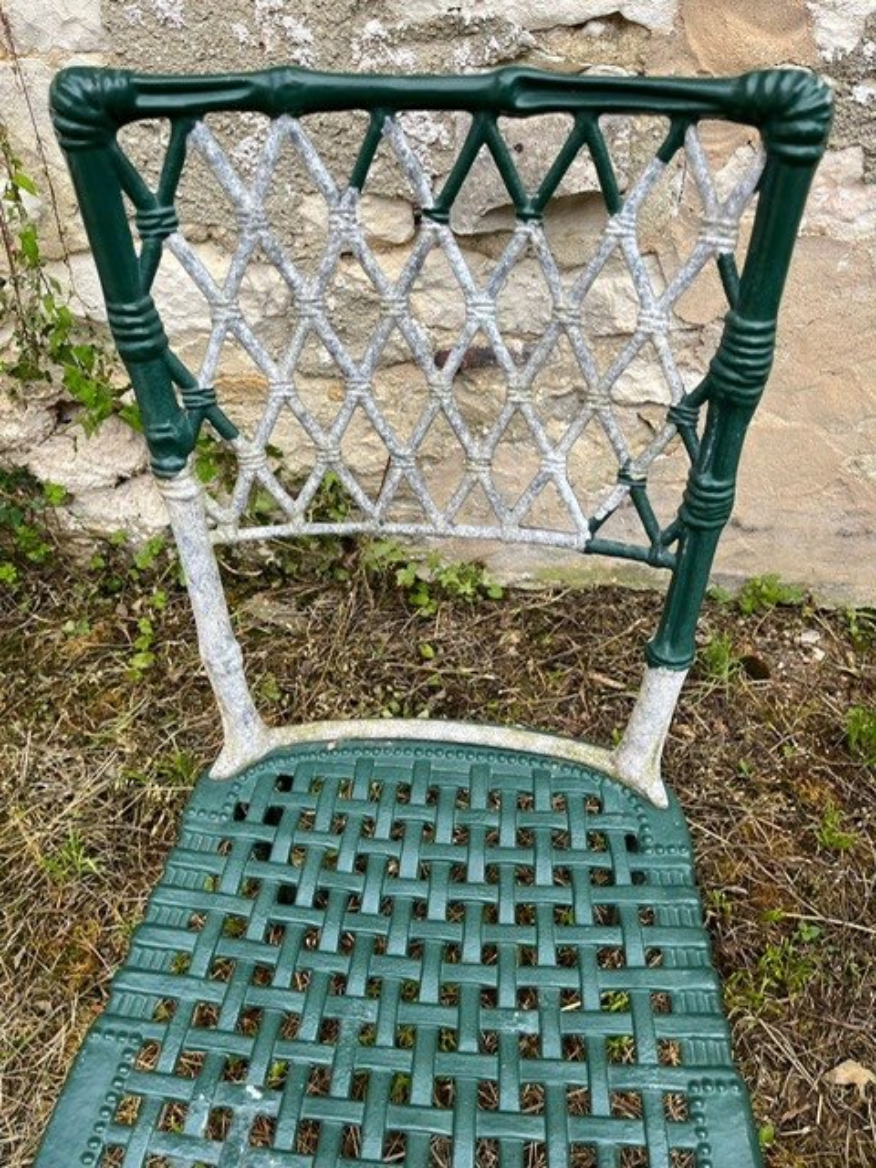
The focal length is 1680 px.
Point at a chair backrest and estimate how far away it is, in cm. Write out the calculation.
Location: (418, 353)
Opposite edges: (95, 254), (769, 353)
Span in the image = √((769 − 95)² + (353 − 254)²) = 681 px
Physical span ≈ 40.0 cm
Distance = focal length × physical span ÷ span in the image = 1680 × 40.0 ÷ 681 = 98.7 cm
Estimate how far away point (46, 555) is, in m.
1.45
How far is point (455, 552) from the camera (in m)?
1.42
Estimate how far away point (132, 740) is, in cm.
133.4
